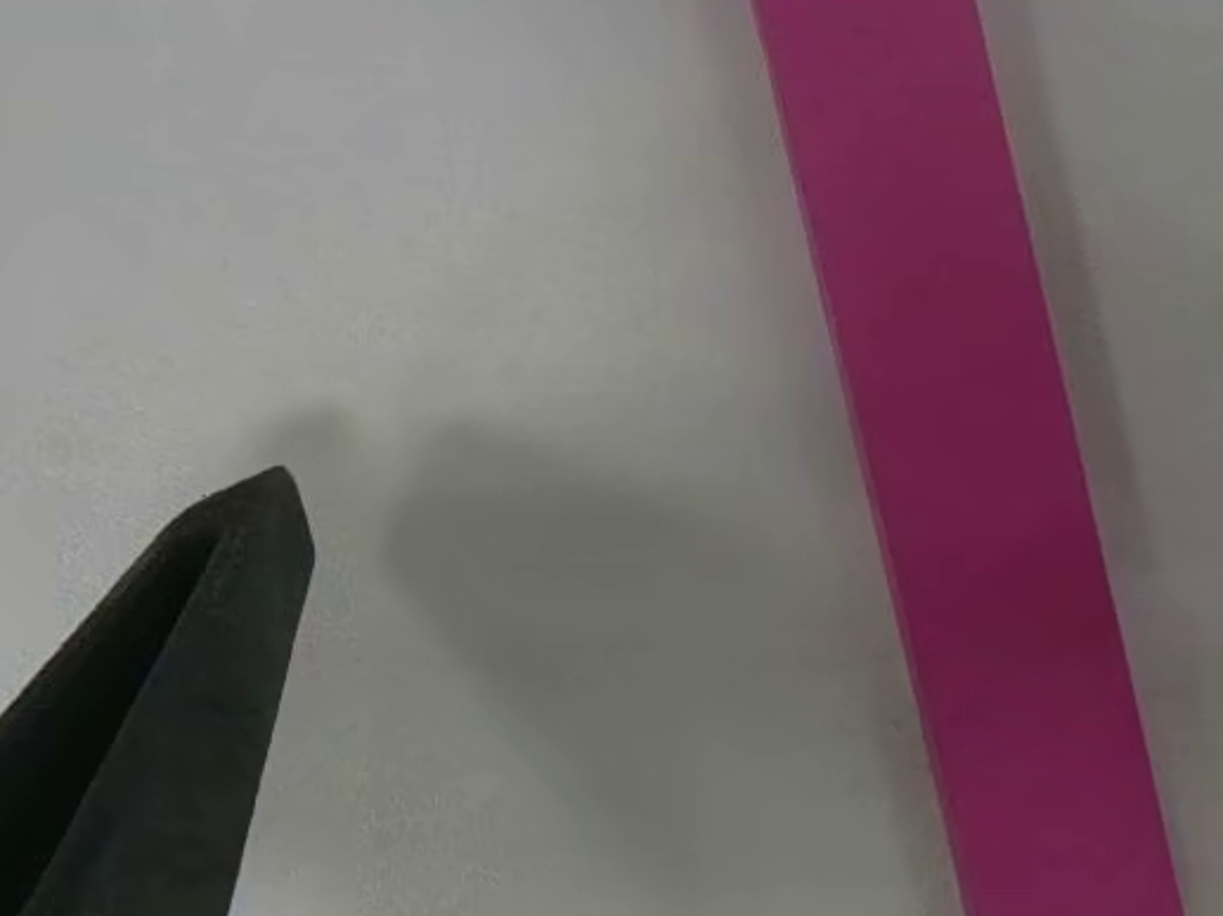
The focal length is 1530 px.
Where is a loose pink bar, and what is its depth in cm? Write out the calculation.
Location: (954, 429)
Opposite edges: (857, 444), (1067, 395)
Apparent size = sqrt((1067 - 857)^2 + (444 - 395)^2) = 216 px
Physical size ≈ 1.8 cm
Depth = focal length * physical size / apparent size = 1530 * 1.8 / 216 = 12.8 cm
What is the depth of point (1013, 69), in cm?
13.5
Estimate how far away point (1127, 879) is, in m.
0.132
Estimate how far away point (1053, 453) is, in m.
0.129
